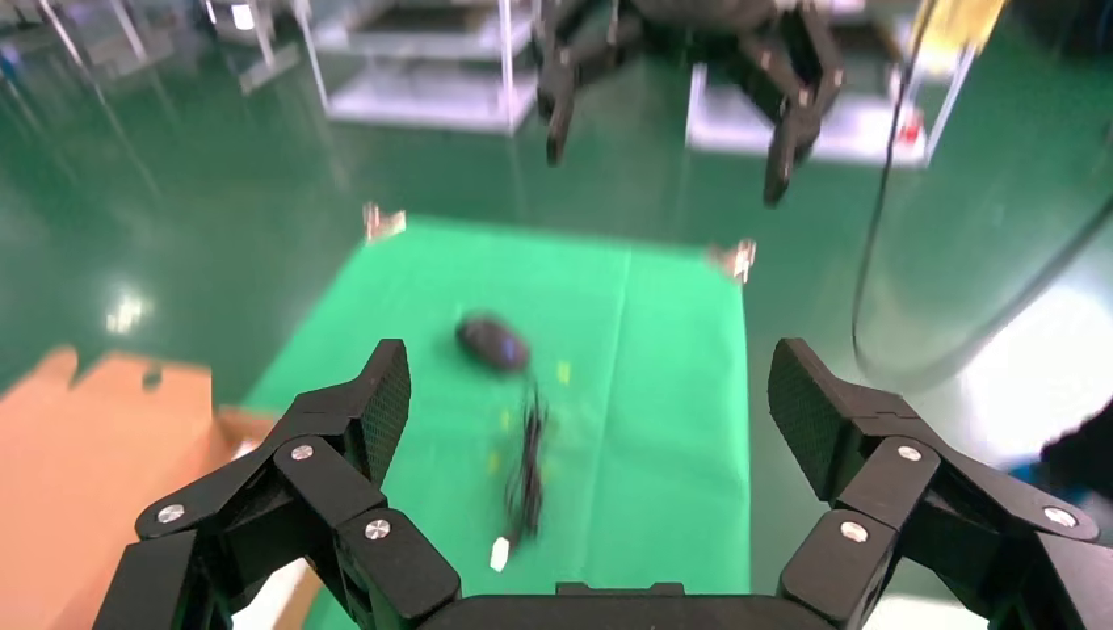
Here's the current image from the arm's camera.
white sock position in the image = can't see any white sock
